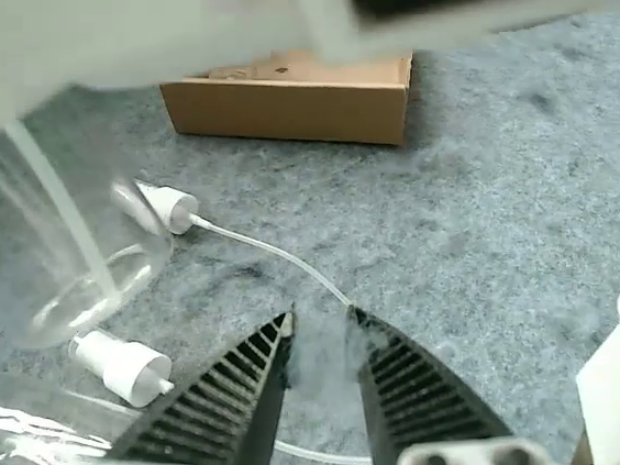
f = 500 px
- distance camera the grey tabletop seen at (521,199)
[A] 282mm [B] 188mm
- [A]
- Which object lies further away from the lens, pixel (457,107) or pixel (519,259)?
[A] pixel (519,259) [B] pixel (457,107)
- [B]
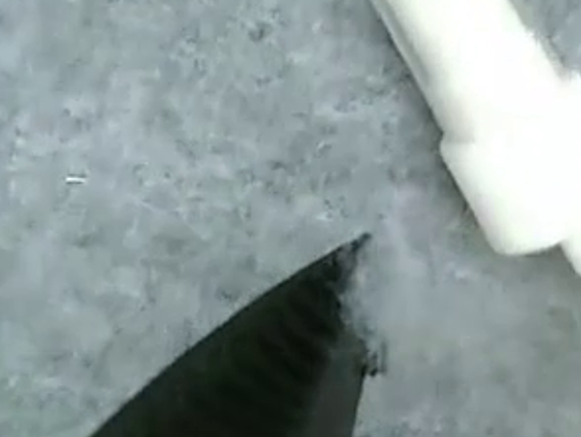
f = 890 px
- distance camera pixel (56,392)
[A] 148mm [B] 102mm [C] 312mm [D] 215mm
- [A]
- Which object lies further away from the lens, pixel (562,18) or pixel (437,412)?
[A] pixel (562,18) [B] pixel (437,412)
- [B]
